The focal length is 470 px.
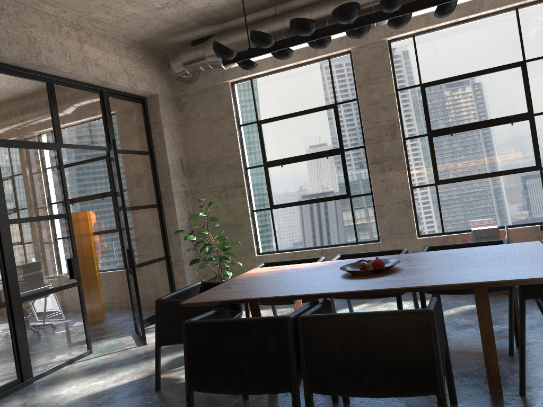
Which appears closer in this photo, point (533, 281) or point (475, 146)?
point (533, 281)

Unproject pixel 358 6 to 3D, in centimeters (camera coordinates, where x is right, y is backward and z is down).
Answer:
(58, -313, -131)

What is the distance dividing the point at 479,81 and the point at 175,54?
389 centimetres

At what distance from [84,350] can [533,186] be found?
540cm

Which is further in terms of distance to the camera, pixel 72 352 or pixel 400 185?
pixel 400 185

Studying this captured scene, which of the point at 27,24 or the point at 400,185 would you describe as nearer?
the point at 27,24

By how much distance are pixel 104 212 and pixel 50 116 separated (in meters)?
2.91

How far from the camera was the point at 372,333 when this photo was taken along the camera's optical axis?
234 centimetres

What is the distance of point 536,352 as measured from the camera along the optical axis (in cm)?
338

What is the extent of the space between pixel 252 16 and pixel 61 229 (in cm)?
356

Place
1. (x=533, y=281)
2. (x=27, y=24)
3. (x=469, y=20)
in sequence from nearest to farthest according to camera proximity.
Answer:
(x=533, y=281) < (x=27, y=24) < (x=469, y=20)

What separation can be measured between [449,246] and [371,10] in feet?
9.14

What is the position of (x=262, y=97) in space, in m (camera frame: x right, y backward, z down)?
(-0.13, -6.65, -1.50)

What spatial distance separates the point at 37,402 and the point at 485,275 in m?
3.63

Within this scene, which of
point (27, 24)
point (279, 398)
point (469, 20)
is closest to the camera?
point (279, 398)

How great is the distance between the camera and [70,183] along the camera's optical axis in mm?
8049

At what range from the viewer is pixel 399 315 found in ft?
7.56

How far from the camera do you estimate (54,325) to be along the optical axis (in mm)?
4816

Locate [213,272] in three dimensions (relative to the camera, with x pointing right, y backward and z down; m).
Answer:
(-0.86, -7.03, 1.03)

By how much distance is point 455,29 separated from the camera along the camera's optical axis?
567 cm

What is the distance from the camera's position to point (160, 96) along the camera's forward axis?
675 centimetres

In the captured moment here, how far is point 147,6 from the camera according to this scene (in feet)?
17.7

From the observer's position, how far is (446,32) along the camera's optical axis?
18.7 feet
